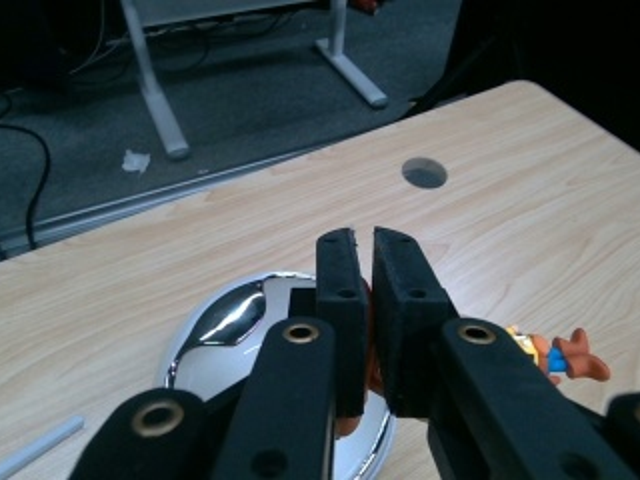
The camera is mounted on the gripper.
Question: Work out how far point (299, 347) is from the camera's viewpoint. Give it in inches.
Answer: Maybe 2.7in.

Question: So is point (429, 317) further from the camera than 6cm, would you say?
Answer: Yes.

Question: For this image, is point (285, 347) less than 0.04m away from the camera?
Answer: No.

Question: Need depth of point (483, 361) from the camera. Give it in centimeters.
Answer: About 6.6cm from the camera.

